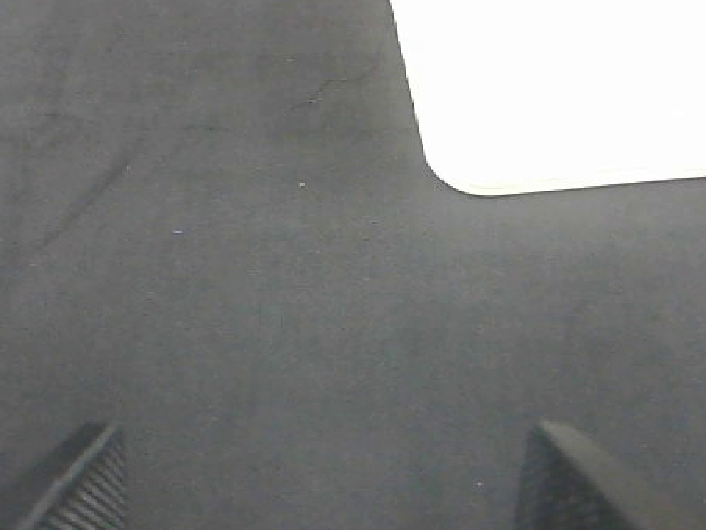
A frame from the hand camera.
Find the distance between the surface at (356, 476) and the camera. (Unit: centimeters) 32.7 centimetres
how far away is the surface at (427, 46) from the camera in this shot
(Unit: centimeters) 47.0 centimetres
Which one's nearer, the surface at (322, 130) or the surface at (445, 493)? the surface at (445, 493)
